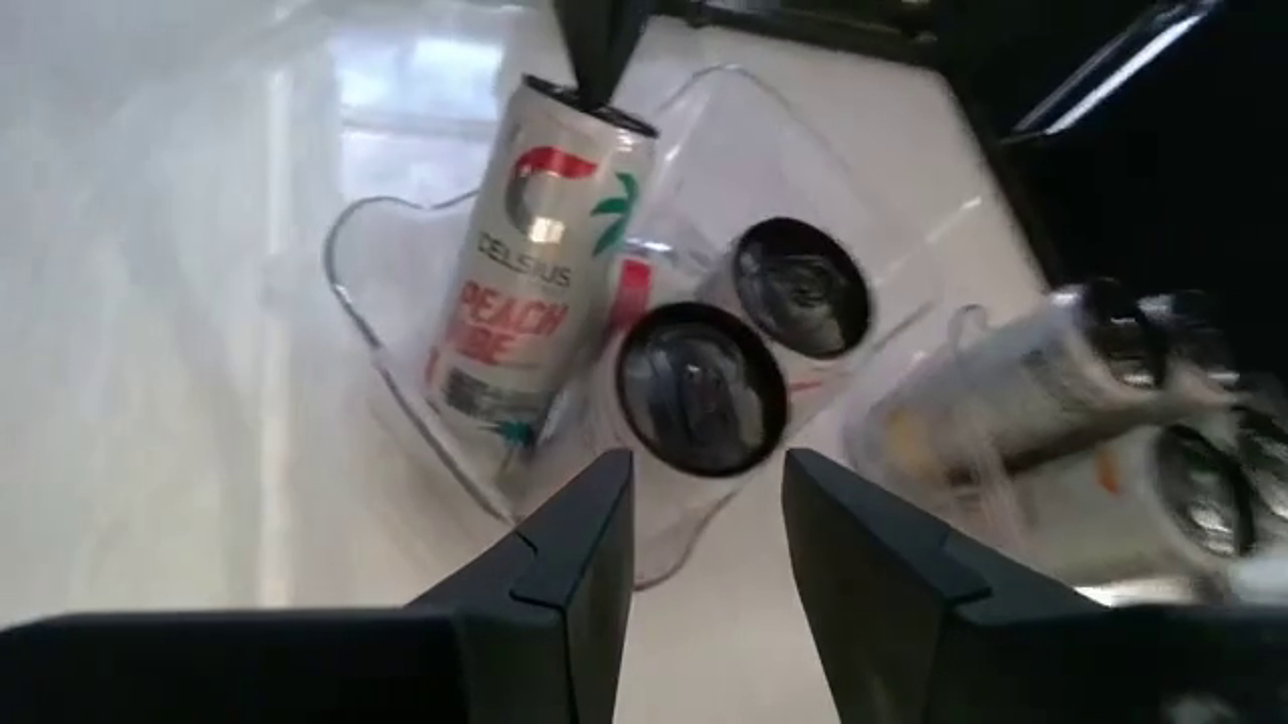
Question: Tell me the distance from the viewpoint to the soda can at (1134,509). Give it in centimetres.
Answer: It's about 24.9 centimetres away.

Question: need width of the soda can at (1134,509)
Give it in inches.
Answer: I'd estimate 2.2 inches.

